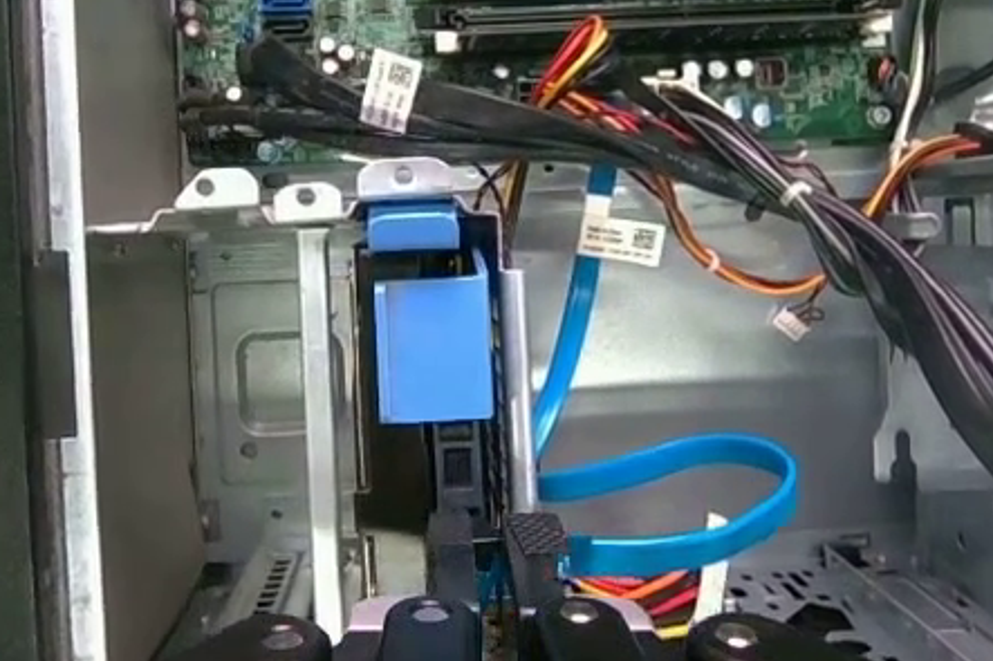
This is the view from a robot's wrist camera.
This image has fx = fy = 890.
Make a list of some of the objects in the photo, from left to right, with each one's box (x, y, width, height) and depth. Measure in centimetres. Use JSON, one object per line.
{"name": "blue plastic latch", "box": [368, 199, 92, 54], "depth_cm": 15.8}
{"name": "blue plastic latch", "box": [374, 253, 121, 170], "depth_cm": 16.2}

